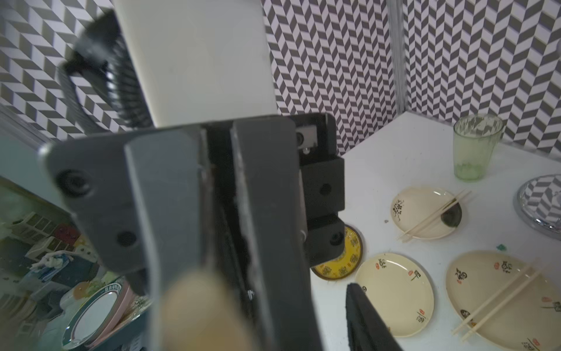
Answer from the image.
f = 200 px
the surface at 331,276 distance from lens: 47.9 cm.
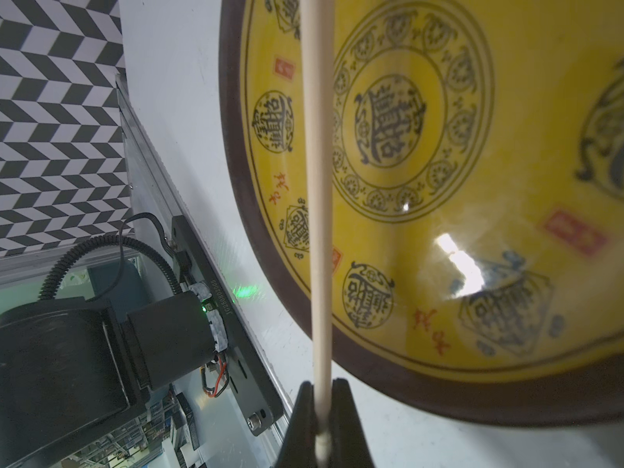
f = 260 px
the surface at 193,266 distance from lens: 23.0 cm.
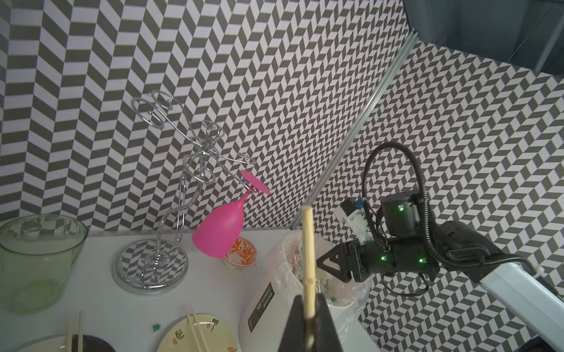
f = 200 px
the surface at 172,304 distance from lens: 45.0 cm.
